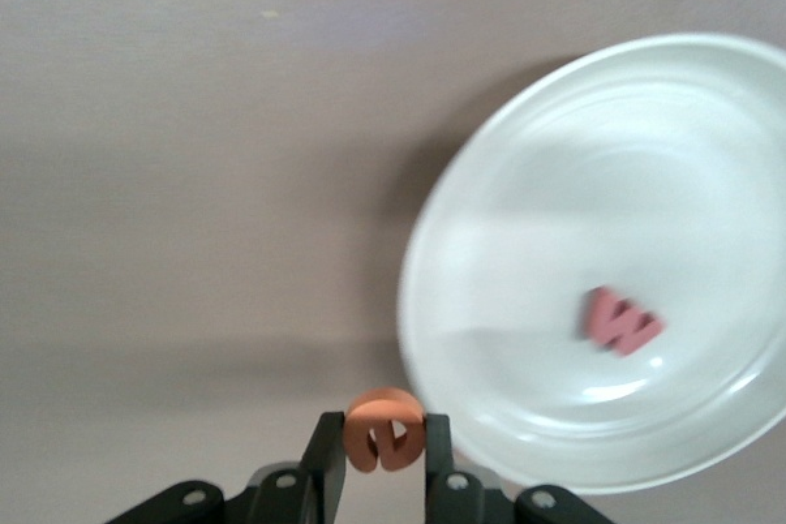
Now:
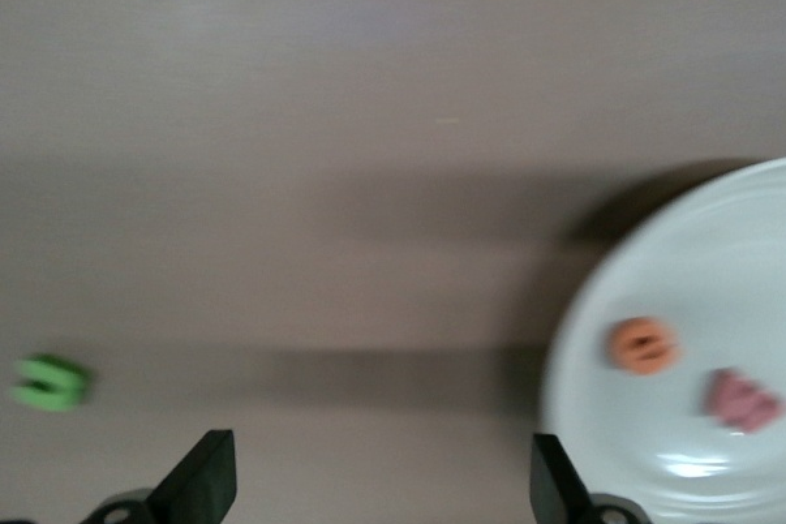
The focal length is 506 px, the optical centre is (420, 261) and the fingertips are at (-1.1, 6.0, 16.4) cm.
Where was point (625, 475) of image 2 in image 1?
[513, 407]
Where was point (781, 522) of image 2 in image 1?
[668, 444]
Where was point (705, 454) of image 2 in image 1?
[591, 380]
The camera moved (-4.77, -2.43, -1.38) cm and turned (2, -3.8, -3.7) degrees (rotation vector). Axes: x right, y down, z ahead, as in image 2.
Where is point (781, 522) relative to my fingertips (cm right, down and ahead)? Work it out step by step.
In image 1: (668, 444)
Lens distortion: small
Without the rotation = (668, 444) rotated by (-2, 3.8, 3.7) degrees = (701, 489)
Parallax in x = 701 − 781 = -80 px
Pixels from centre = 701 − 420 = 281 px
Depth = (focal length × move right − pixels from centre × move ahead) ÷ parallax = (506 × (-4.77) − 281 × (-1.38)) ÷ (-80) = (-2413.62 − (-387.78)) ÷ (-80) = -2025.84 ÷ (-80) = 25.3 cm
Right of the camera ≈ 18.3 cm
Down from the camera ≈ 13.2 cm
From the fingertips = (right, down, depth) − fingertips = (18.3, 13.2, 25.3) − (-1.1, 6.0, 16.4) = (19.4, 7.2, 8.9) cm
Would the fingertips close on that exact spot? no
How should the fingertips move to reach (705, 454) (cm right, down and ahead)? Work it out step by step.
In image 1: (591, 380)
Lens distortion: small
Without the rotation = (591, 380) rotated by (-2, 3.8, 3.7) degrees = (622, 414)
Parallax in x = 622 − 705 = -83 px
Pixels from centre = 622 − 420 = 202 px
Depth = (focal length × move right − pixels from centre × move ahead) ÷ parallax = (506 × (-4.77) − 202 × (-1.38)) ÷ (-83) = (-2413.62 − (-278.76)) ÷ (-83) = -2134.86 ÷ (-83) = 25.7 cm
Right of the camera ≈ 14.7 cm
Down from the camera ≈ 9.9 cm
From the fingertips = (right, down, depth) − fingertips = (14.7, 9.9, 25.7) − (-1.1, 6.0, 16.4) = (15.8, 3.9, 9.3) cm
Would the fingertips close on that exact spot? no
